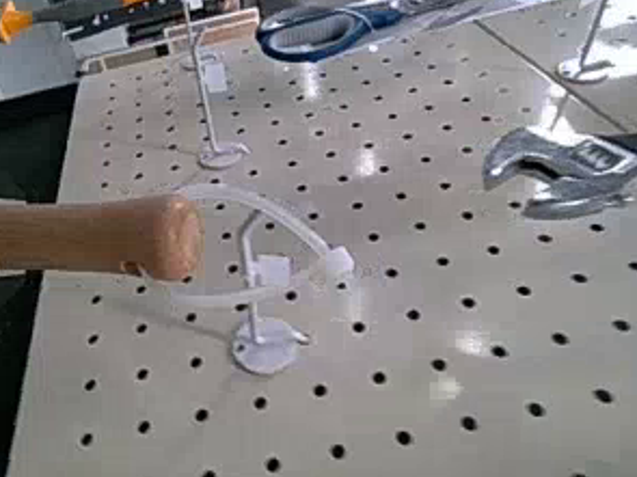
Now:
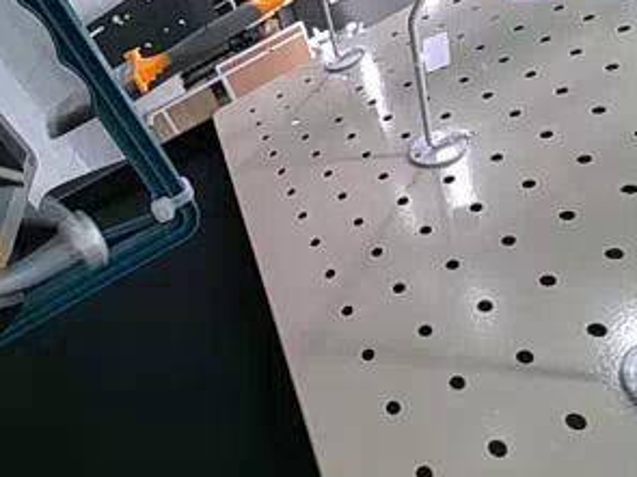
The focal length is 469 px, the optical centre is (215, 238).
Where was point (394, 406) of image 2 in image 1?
[94, 338]
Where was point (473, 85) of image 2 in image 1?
[271, 112]
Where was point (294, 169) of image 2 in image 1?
[117, 145]
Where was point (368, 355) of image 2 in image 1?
[97, 300]
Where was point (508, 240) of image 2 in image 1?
[226, 235]
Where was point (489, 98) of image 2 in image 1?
[274, 125]
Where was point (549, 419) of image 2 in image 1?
[182, 359]
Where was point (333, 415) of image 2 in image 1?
[51, 339]
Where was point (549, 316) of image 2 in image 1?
[220, 292]
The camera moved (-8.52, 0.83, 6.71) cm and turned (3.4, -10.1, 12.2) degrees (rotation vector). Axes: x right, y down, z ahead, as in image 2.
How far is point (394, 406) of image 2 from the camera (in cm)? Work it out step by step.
Same point in image 1: (94, 338)
Lens distortion: small
Without the rotation = (94, 338) rotated by (-3.4, 10.1, -12.2) degrees = (204, 379)
Parallax in x = 204 - 394 = -190 px
Pixels from centre = 204 - 215 = -11 px
Depth = (focal length * move right - pixels from centre * move ahead) / parallax = (469 * (-8.52) - (-11) * 6.71) / (-190) = (-3995.88 - (-73.81)) / (-190) = -3922.07 / (-190) = 20.6 cm
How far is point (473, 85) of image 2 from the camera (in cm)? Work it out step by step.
Same point in image 1: (271, 112)
Lens distortion: small
Without the rotation = (271, 112) rotated by (-3.4, 10.1, -12.2) degrees = (329, 120)
Parallax in x = 329 - 473 = -144 px
Pixels from centre = 329 - 215 = 114 px
Depth = (focal length * move right - pixels from centre * move ahead) / parallax = (469 * (-8.52) - 114 * 6.71) / (-144) = (-3995.88 - 764.94) / (-144) = -4760.82 / (-144) = 33.1 cm
